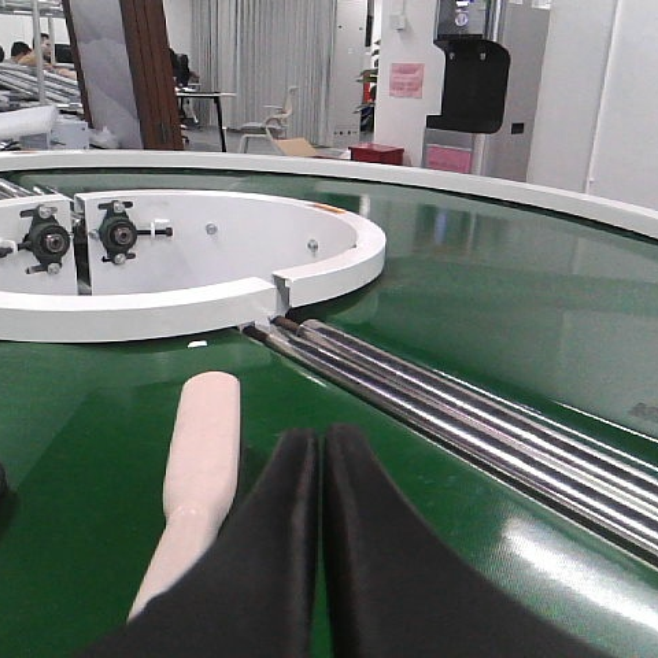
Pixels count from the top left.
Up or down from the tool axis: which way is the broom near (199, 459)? down
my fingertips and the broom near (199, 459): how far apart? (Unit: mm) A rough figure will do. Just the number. 246
